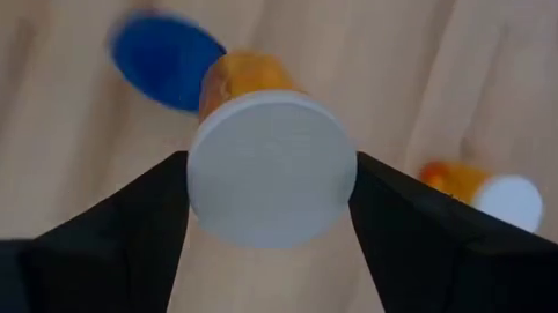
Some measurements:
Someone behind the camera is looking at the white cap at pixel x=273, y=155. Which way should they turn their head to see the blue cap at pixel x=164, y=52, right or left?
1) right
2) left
2
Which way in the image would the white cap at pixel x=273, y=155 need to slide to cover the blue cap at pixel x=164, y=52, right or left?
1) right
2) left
2
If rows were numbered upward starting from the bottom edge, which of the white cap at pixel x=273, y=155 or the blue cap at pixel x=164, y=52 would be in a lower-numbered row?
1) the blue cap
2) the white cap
2
